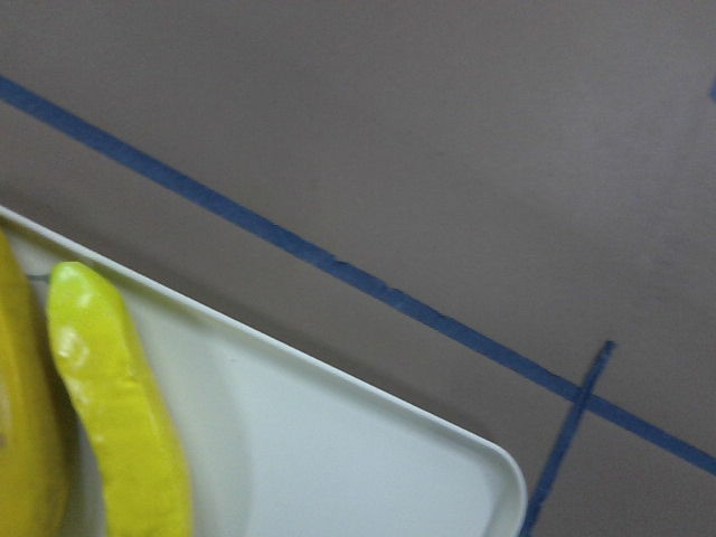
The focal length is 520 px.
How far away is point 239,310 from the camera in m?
0.26

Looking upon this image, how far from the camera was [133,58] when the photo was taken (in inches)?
9.79

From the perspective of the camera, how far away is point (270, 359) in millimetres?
255

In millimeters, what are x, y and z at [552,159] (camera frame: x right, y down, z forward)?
(111, -64, 299)

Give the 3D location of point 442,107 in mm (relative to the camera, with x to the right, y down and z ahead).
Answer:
(46, -89, 284)

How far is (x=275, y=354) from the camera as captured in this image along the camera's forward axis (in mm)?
255

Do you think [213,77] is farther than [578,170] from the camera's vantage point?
No

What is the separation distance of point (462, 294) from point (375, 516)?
12.3 cm

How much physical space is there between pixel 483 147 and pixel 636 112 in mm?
104

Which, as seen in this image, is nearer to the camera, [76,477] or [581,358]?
[76,477]

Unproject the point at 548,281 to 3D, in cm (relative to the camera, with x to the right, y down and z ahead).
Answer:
(10.8, 0.6, 29.5)

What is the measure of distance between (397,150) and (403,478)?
172 millimetres

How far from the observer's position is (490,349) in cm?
28.5

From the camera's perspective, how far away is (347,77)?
0.894 ft

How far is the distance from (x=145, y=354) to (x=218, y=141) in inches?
4.25

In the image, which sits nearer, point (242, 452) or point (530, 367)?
point (242, 452)

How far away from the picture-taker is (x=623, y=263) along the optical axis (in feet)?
1.01

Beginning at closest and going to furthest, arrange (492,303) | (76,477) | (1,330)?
(1,330) → (76,477) → (492,303)

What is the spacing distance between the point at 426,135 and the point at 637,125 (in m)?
0.14

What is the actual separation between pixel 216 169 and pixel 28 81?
0.301ft

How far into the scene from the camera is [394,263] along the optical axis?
0.27m

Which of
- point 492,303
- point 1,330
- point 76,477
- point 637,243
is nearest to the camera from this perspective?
point 1,330

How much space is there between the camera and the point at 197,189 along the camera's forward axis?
25.3 centimetres
